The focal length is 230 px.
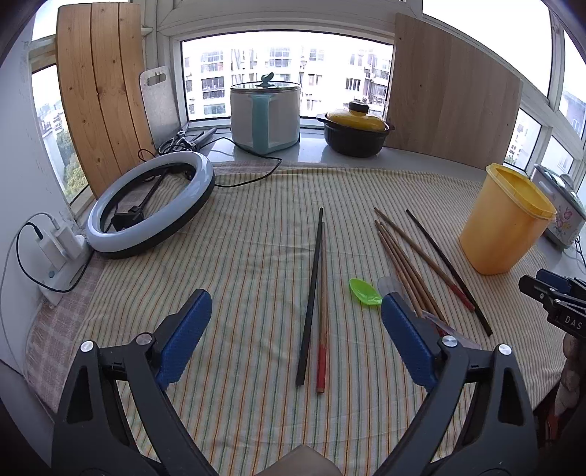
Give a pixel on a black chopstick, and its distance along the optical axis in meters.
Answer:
(311,296), 0.230 meters

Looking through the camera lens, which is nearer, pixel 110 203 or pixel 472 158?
pixel 110 203

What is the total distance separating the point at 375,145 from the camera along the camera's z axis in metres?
0.475

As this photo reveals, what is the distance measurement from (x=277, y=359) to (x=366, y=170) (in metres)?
0.386

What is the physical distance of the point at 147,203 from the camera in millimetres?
318

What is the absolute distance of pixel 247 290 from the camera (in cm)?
23.6

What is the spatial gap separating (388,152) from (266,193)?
381 millimetres

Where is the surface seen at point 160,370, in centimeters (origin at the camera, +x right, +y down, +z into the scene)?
(-4.6, 4.8, 5.8)

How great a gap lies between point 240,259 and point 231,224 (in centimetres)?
6.5

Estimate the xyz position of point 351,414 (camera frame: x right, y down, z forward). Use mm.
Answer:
(50, 160, 144)

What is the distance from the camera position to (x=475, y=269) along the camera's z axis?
258 mm

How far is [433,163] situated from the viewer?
53.7 centimetres

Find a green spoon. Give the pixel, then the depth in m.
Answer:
[364,292], 0.235 m

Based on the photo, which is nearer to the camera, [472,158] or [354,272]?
[354,272]

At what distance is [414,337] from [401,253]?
226 mm

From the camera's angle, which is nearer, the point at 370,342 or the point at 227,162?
the point at 370,342

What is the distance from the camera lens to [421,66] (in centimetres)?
40.8

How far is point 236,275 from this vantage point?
24.9cm

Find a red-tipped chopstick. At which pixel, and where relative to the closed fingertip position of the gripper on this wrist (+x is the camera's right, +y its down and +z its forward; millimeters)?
[323, 311], offset (30, 45, 86)

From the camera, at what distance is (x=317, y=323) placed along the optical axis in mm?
212

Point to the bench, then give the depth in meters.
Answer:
(238, 256), 0.268 meters
